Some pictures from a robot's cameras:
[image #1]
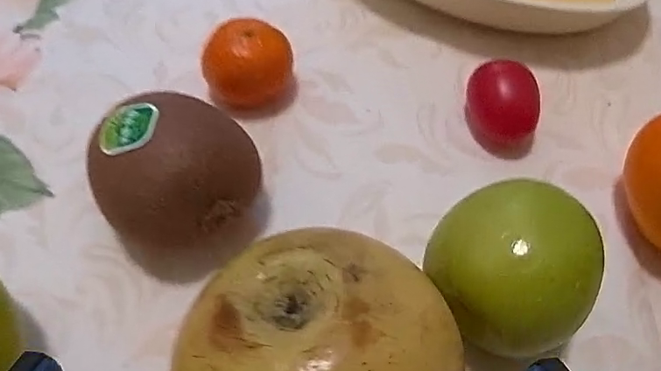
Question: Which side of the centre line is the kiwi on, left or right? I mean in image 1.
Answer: left

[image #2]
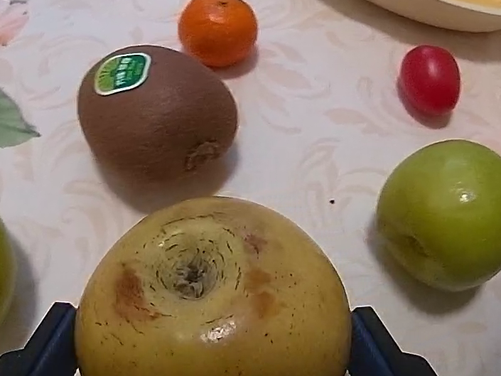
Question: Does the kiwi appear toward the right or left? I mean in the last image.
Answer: left

